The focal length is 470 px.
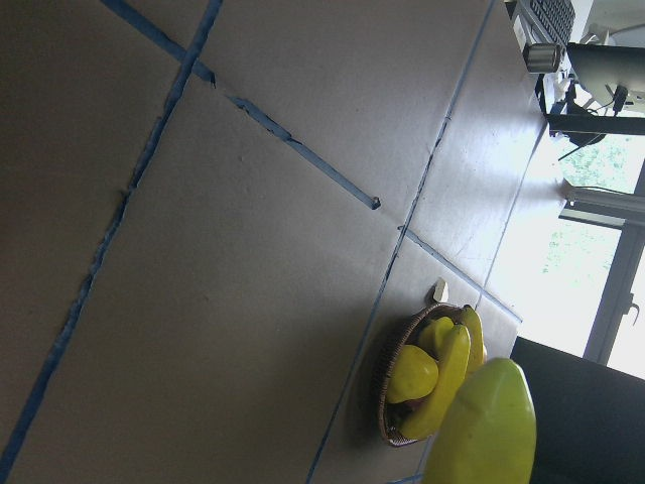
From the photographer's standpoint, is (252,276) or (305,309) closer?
(252,276)

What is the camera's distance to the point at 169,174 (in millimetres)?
354

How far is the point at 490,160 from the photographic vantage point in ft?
2.730

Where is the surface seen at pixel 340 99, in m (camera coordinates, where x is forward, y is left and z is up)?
(0.483, -0.018, 0.150)

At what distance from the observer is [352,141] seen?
51.6 centimetres

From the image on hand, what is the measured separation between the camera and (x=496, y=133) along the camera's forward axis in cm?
82.3

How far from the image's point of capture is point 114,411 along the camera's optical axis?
0.365 m

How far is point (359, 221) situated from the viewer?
0.563 metres

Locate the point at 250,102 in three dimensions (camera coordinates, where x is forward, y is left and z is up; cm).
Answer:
(39.6, 6.1, 12.0)

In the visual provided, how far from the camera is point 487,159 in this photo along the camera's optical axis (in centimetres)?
82.3

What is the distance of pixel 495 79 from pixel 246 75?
532mm

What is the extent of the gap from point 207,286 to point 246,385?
0.129 m

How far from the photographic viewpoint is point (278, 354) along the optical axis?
50.4 cm

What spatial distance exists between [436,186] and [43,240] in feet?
1.757

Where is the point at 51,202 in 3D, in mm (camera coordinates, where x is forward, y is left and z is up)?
(295, 171, 27)

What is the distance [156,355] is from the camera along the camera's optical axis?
0.383 m

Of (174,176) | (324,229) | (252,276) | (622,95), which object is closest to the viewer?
(174,176)

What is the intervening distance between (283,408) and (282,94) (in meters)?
0.343

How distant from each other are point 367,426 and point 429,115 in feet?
1.507

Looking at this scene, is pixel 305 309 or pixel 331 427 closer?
pixel 305 309

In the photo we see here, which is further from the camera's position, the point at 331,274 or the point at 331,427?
the point at 331,427

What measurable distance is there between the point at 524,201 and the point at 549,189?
0.624ft

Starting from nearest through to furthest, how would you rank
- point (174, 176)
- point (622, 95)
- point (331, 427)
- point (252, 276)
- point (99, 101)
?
point (99, 101) → point (174, 176) → point (252, 276) → point (331, 427) → point (622, 95)
